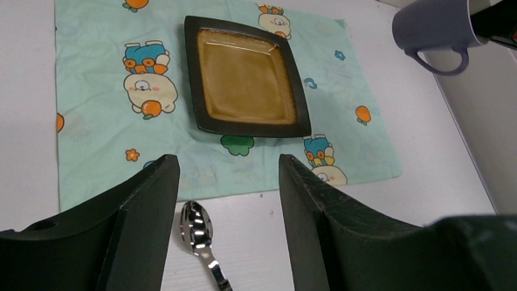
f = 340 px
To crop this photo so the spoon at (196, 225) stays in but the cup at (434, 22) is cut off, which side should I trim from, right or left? right
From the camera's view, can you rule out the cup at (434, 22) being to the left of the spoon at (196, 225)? yes
